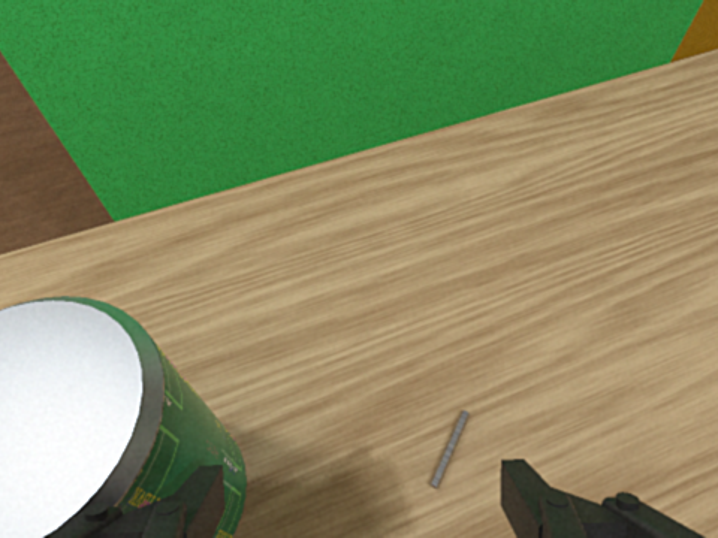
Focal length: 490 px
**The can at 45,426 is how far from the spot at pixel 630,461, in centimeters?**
about 22.3 cm

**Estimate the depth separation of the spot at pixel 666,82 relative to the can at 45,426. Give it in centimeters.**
about 24.6 cm

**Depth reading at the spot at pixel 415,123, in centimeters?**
about 76.7 cm

